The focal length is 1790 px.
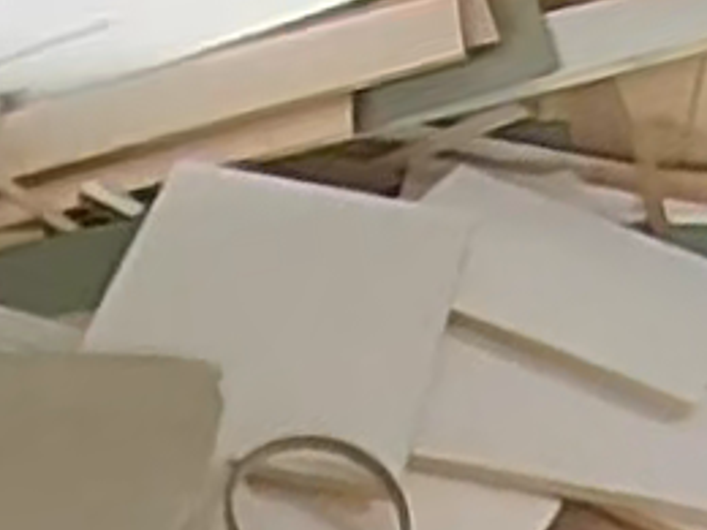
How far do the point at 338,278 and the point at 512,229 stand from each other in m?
0.185

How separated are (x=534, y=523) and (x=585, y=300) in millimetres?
317

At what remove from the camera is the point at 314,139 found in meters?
2.030

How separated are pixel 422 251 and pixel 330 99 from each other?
0.261m

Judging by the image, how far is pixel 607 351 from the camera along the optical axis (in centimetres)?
183.8

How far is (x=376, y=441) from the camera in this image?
1.646 metres

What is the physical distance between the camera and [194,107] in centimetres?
205.3

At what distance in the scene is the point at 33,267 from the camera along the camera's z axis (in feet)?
6.372

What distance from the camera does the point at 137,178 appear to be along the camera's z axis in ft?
6.501

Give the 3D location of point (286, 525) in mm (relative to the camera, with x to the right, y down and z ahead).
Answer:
(-55, 219, 1527)

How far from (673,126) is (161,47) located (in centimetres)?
64.1

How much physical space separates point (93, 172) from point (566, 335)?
545mm

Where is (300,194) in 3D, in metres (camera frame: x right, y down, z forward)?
(-0.052, -0.071, 1.811)

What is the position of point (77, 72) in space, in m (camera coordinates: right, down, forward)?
(-0.322, -0.228, 2.180)

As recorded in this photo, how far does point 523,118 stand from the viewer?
230.5cm

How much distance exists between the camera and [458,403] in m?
1.663

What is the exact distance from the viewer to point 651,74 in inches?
88.60
